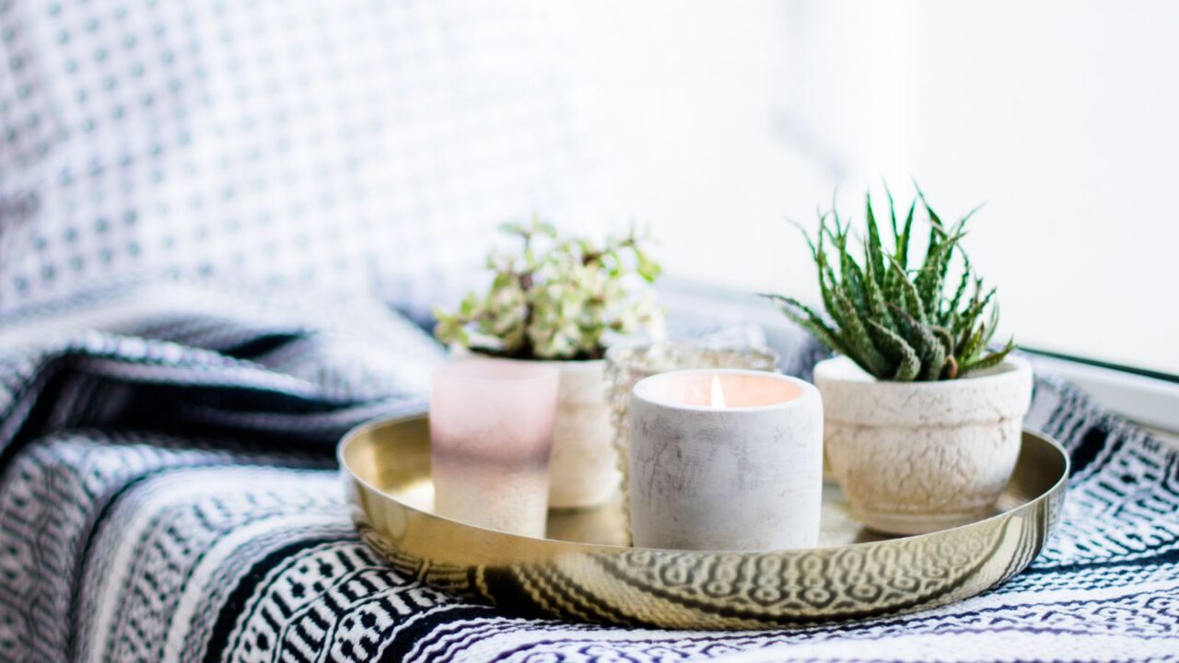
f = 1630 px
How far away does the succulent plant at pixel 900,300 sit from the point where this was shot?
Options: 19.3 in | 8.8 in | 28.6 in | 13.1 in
28.6 in
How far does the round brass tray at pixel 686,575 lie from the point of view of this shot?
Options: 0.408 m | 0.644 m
0.644 m
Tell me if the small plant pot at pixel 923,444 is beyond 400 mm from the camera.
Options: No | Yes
Yes
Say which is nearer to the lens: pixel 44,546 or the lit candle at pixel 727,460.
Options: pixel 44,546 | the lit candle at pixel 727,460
the lit candle at pixel 727,460
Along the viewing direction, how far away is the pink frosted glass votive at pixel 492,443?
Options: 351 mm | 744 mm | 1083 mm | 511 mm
744 mm
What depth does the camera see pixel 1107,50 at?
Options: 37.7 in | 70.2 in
37.7 in
